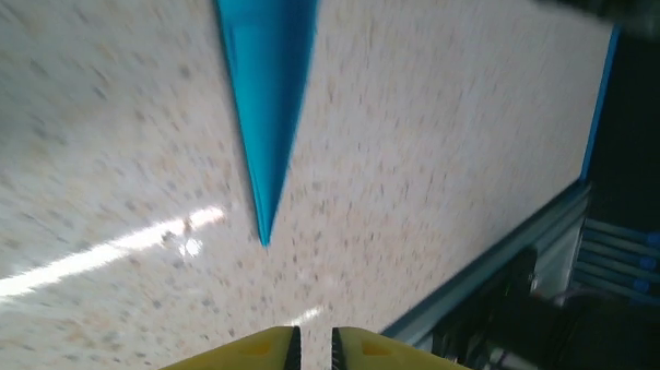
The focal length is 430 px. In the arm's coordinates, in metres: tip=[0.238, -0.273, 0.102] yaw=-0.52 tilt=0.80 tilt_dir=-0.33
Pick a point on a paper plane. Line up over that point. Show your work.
Paper plane: at (268, 61)
Going straight down, the gripper lands at: (138, 226)
Error right in the image ≈ 0.060 m
Error up in the image ≈ 0.055 m
Image right, in the arm's axes = (cos(yaw), sin(yaw)) = (cos(-0.52), sin(-0.52)) = (0.868, -0.497)
Image up, in the arm's axes = (-sin(yaw), cos(yaw)) = (0.497, 0.868)
Move = error right * image right + error up * image up = 0.060 * (0.868, -0.497) + 0.055 * (0.497, 0.868) = (0.079, 0.018) m
Goal = tip + move = (0.238, -0.273) + (0.079, 0.018) = (0.317, -0.255) m
Distance to move = sqrt(0.079^2 + 0.018^2) = 0.081 m
Already lined up (within 0.02 m)? 0.081 >= 0.02, so no
